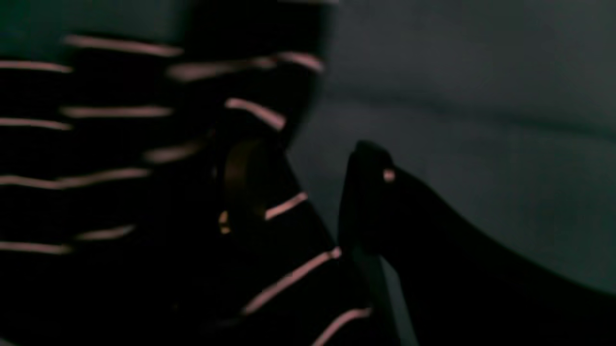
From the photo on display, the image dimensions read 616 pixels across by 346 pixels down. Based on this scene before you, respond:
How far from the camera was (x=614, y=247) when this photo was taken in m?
0.107

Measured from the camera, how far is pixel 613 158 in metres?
0.109
